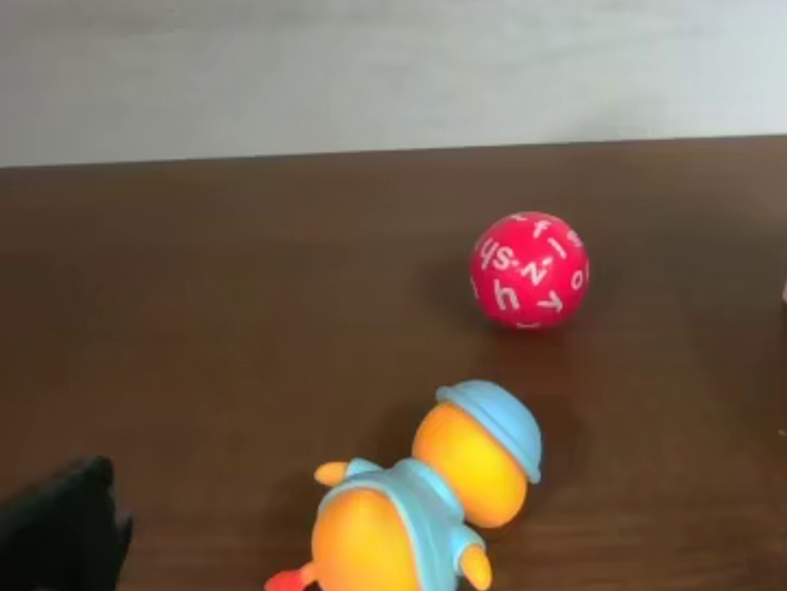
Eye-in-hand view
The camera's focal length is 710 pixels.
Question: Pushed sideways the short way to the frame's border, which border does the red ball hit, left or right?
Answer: right

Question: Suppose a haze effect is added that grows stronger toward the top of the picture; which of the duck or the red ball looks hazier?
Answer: the red ball

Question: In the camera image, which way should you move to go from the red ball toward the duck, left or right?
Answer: left

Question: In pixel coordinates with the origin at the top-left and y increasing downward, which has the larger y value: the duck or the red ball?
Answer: the duck

